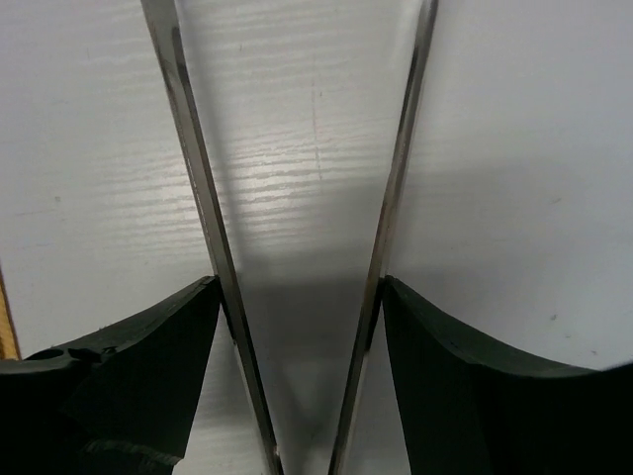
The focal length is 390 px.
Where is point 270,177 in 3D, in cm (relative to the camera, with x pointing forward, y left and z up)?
(15.2, 1.8, 2.6)

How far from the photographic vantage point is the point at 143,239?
0.16 meters

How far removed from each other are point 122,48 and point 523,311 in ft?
0.62

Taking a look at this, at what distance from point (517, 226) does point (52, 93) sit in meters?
0.19

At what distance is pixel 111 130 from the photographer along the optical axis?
0.498 feet

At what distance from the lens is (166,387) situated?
0.331 feet

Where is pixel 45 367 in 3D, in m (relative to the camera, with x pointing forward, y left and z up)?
(0.063, 0.045, -0.020)

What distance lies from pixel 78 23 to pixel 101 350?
0.14 m

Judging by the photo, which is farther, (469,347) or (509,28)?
(509,28)

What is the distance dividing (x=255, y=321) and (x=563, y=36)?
0.529 ft

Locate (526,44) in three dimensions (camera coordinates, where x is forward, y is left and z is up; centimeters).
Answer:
(14.4, -7.9, 7.5)

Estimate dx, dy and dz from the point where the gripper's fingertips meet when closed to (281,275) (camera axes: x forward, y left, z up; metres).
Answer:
(0.006, 0.008, 0.004)

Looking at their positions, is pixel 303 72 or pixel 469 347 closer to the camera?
pixel 469 347

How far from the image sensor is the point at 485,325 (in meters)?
0.15

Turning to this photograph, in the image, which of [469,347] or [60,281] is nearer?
[469,347]

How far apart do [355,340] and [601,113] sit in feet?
0.42

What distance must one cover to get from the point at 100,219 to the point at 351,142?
10.5cm

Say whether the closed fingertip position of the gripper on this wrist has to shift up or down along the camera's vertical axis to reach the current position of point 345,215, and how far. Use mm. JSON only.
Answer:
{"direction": "up", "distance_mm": 28}

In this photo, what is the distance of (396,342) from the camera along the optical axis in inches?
5.09

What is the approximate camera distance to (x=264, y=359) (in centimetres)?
15.9

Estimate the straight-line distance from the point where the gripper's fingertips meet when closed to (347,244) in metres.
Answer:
0.03

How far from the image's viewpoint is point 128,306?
159mm

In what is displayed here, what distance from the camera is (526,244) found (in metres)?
0.15

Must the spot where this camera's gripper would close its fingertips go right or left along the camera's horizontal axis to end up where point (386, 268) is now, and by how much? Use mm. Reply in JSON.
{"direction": "right", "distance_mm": 34}

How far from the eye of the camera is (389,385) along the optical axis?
15.9 centimetres
